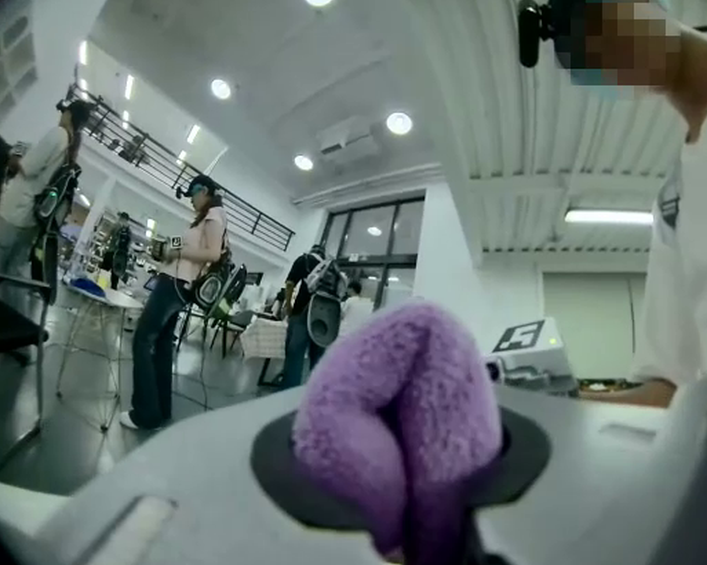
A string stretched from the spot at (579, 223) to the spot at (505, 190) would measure 1.5 m.
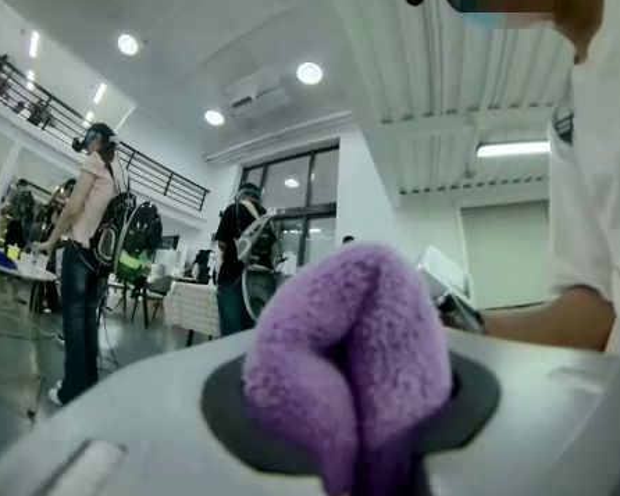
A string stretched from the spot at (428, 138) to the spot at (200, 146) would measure 7.1 m.
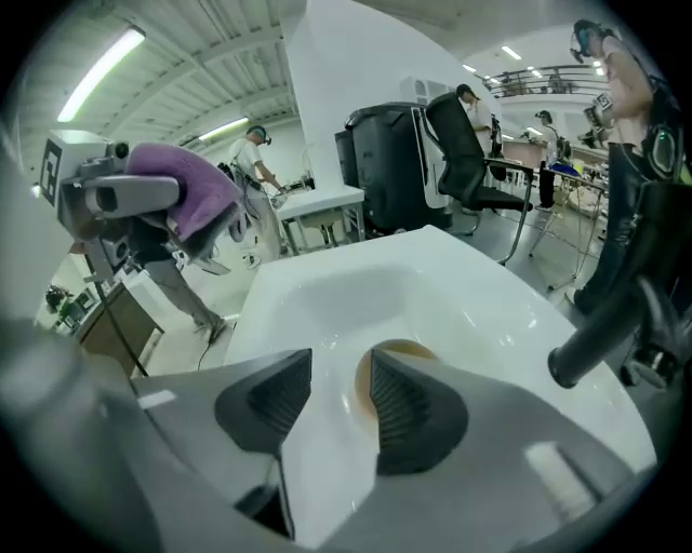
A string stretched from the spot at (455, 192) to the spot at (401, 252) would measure 0.9 m.
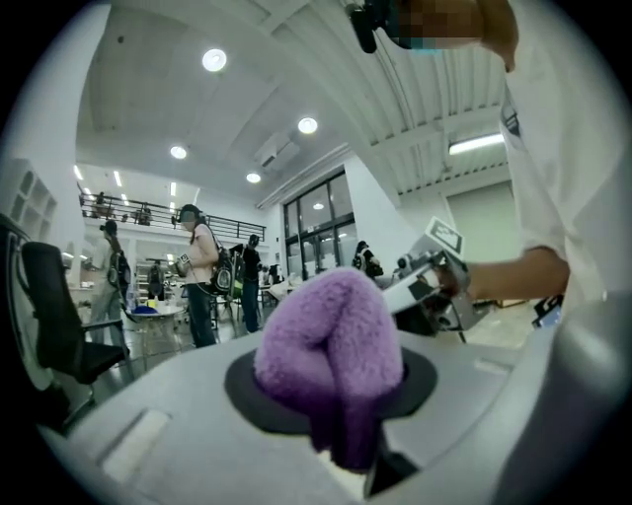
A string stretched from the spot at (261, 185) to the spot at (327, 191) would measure 3.4 m.
